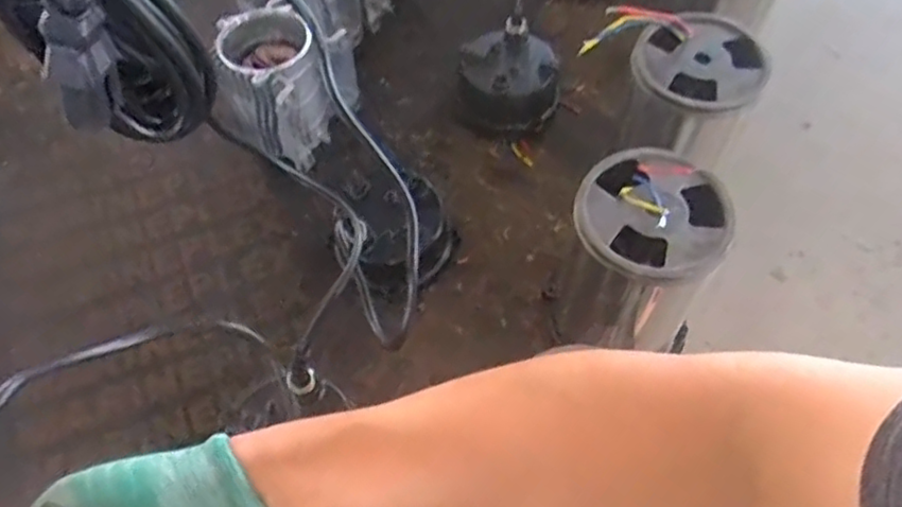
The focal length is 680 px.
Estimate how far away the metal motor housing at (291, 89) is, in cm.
74.1
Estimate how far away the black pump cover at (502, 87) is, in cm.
81.1
